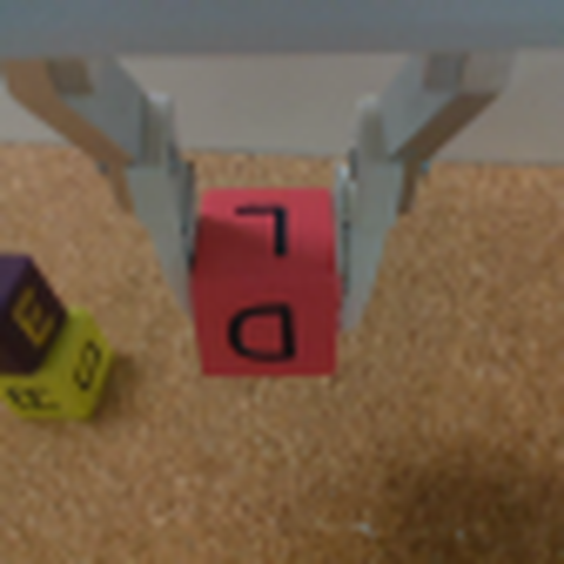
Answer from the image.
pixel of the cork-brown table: column 419, row 453
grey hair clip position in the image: No grey hair clip in view
